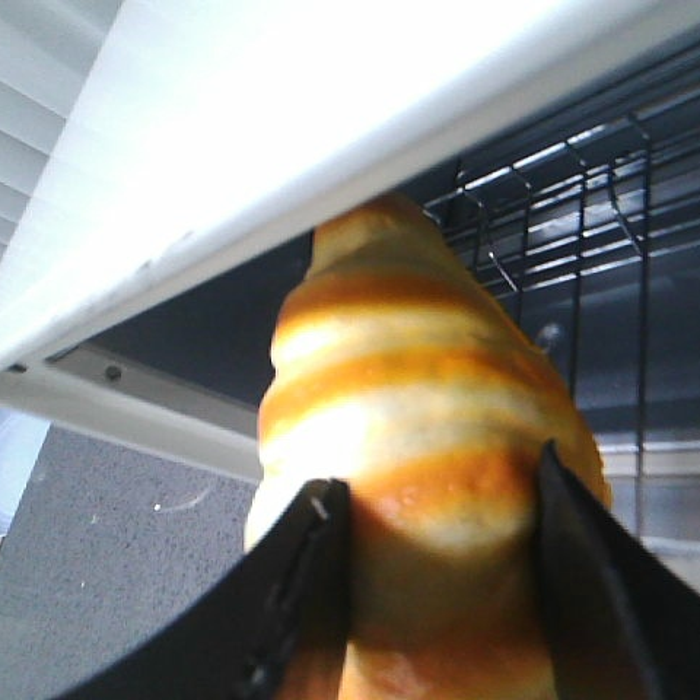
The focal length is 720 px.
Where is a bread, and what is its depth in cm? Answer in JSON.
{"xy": [411, 394], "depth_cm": 10.4}
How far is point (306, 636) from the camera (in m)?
0.071
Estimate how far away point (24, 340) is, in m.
0.194
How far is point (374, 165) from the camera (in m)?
0.105
